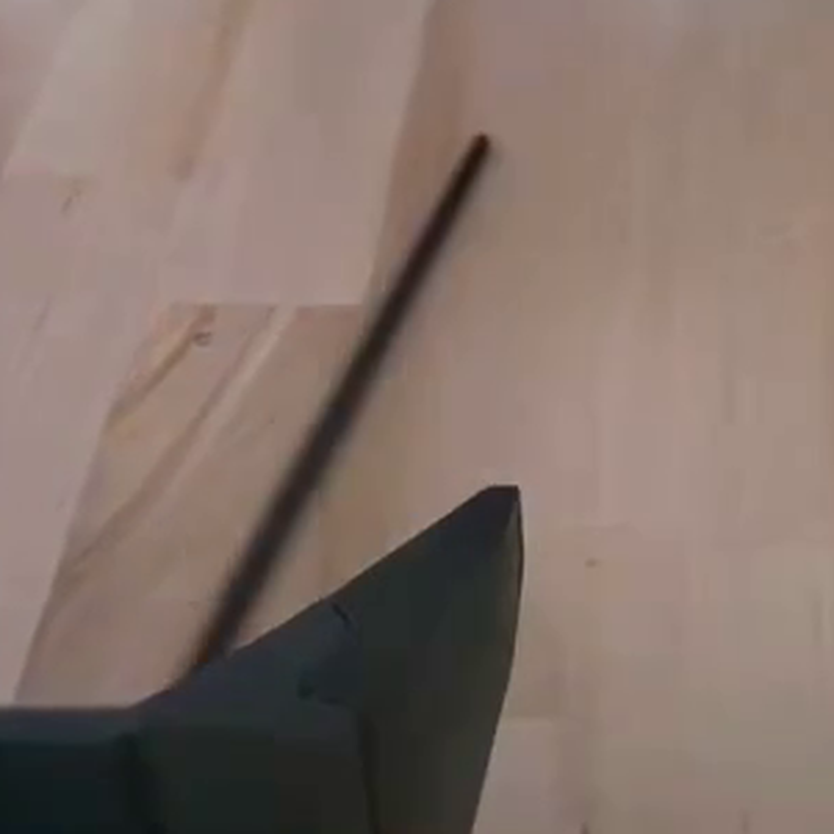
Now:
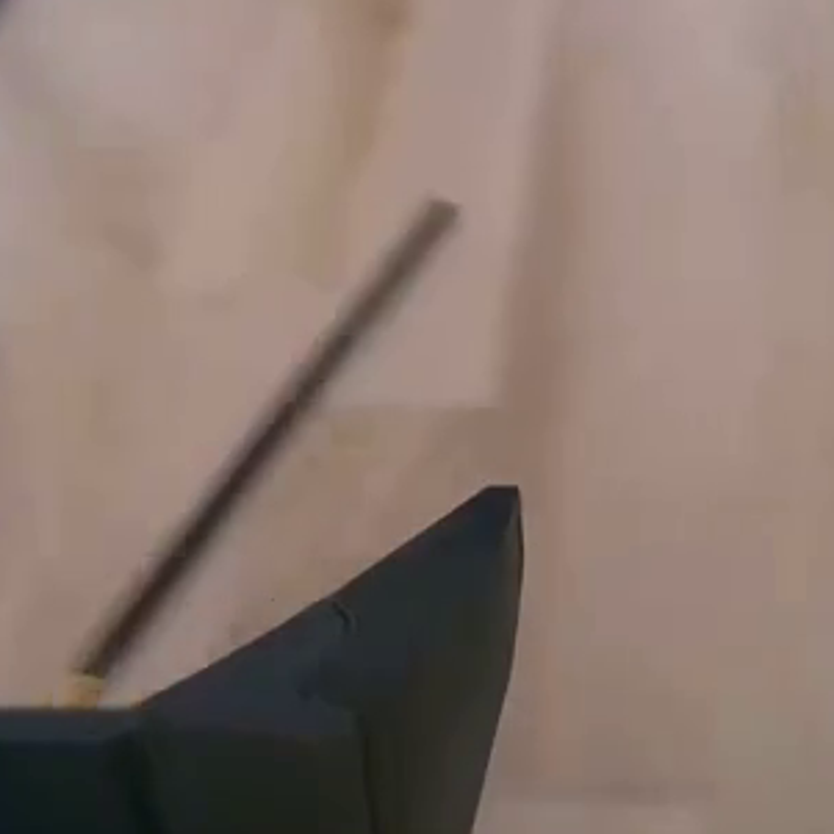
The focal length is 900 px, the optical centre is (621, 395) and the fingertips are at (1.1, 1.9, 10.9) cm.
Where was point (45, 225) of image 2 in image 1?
out of view
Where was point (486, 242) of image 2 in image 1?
[372, 137]
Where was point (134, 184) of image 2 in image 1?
out of view
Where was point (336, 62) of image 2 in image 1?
out of view
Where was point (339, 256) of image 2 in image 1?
[206, 151]
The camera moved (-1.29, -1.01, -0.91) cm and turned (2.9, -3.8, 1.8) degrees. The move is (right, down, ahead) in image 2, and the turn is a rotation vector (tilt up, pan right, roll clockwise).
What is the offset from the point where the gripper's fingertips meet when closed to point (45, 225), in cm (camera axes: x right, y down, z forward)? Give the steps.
In image 1: out of view, so can't triangulate
Depth ≈ 24.2 cm
Right of the camera ≈ -15.7 cm
Down from the camera ≈ -4.6 cm
Offset = (right, down, depth) - fingertips = (-15.7, -4.6, 24.2) - (1.1, 1.9, 10.9) = (-16.8, -6.5, 13.3) cm
If I closed now, would that point be between the fingertips? no
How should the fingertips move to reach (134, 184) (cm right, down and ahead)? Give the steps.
In image 1: out of view, so can't triangulate
Depth ≈ 24.7 cm
Right of the camera ≈ -13.5 cm
Down from the camera ≈ -5.9 cm
Offset = (right, down, depth) - fingertips = (-13.5, -5.9, 24.7) - (1.1, 1.9, 10.9) = (-14.6, -7.8, 13.8) cm
If I closed now, would that point be between the fingertips? no
